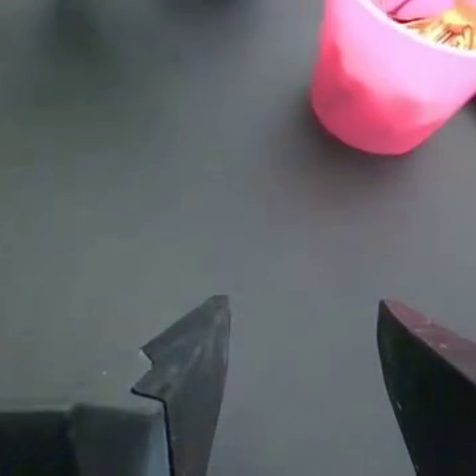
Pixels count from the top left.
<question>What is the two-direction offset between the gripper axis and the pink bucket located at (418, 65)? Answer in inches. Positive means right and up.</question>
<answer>3.1, 2.5</answer>
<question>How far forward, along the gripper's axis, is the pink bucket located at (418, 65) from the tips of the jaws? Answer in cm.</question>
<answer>17.8</answer>
